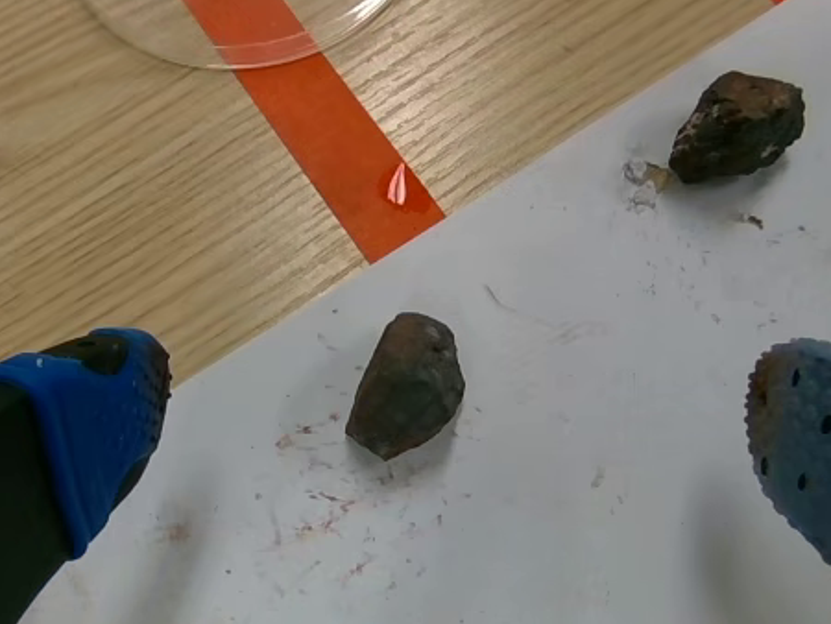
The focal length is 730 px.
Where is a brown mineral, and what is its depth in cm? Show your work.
Position in the image: (412, 383)
Endpoints: (379, 454), (443, 325)
Span in pixels = √((443 - 379)² + (454 - 325)²) = 144 px
Physical span ≈ 2.7 cm
Distance from the camera = focal length × physical span / span in pixels = 730 × 2.7 / 144 = 13.7 cm
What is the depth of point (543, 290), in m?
0.153
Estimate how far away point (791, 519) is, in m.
0.103
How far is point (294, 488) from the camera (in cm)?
14.3
